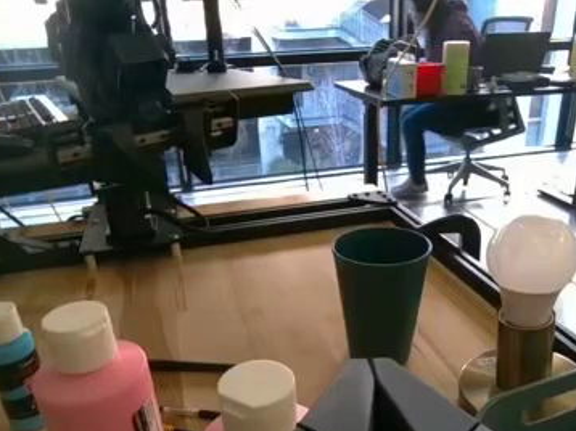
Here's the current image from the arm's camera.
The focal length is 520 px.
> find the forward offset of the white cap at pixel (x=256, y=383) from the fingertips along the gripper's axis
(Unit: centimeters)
5.8 centimeters
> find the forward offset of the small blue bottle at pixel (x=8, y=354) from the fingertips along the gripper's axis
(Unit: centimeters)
22.7 centimeters
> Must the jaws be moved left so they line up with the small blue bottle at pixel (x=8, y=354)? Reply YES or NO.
YES
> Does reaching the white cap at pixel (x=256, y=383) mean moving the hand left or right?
left
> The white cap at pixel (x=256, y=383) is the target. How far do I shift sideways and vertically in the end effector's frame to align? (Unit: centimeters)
3.5 centimeters left and 3.7 centimeters down
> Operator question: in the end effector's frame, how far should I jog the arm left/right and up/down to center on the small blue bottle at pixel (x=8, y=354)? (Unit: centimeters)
23.6 centimeters left and 11.6 centimeters down
